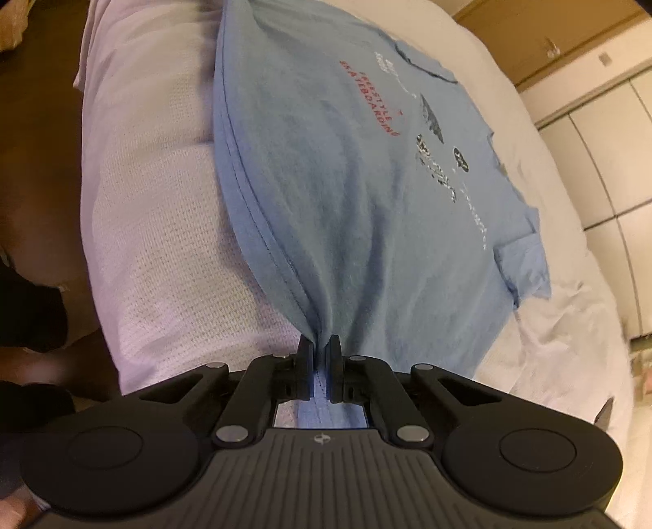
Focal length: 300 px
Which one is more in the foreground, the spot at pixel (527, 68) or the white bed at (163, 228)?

white bed at (163, 228)

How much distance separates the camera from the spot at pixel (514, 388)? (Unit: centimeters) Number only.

26.1

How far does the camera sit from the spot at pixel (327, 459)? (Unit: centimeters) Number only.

5.0

